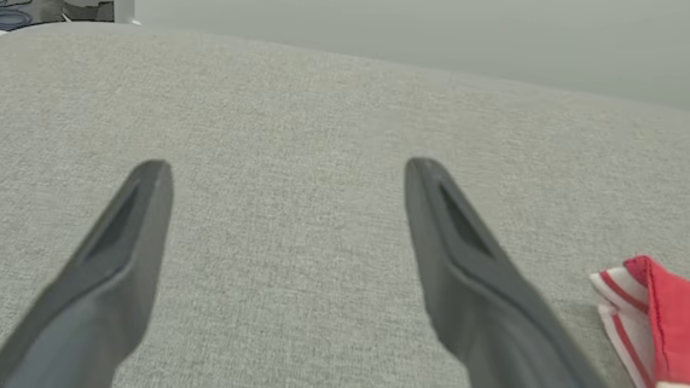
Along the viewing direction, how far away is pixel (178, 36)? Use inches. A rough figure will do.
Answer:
About 20 in.
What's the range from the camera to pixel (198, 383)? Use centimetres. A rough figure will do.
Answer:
The camera is 24 cm from pixel (198, 383).
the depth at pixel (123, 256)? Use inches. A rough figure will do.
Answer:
It's 3 in away.
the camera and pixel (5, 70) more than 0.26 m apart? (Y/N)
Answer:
Y.
